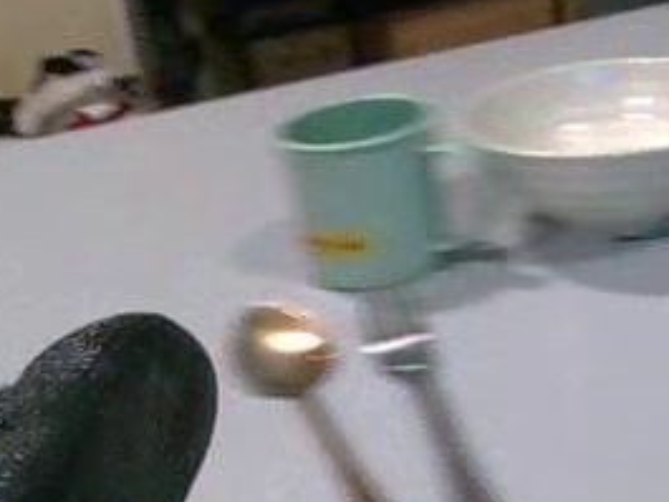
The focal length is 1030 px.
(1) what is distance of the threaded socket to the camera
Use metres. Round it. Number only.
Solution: not in the image
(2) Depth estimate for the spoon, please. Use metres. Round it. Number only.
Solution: 0.42
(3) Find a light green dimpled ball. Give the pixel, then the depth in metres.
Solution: no light green dimpled ball in this image
